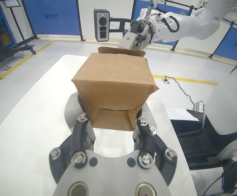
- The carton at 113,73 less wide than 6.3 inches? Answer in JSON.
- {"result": true}
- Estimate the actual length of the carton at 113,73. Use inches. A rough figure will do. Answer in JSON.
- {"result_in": 4}
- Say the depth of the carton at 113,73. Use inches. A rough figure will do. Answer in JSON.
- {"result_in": 3}
